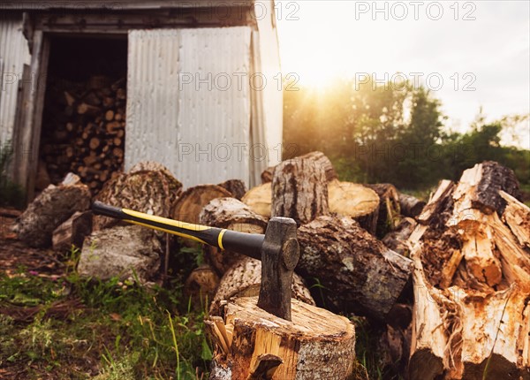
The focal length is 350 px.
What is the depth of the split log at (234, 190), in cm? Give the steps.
Edges: (220, 183), (240, 199)
Real size ≈ 29.9 cm
Apparent size = √((240 − 220)² + (199 − 183)²) = 26 px
Depth = focal length × real size / apparent size = 350 × 29.9 / 26 = 402.5 cm
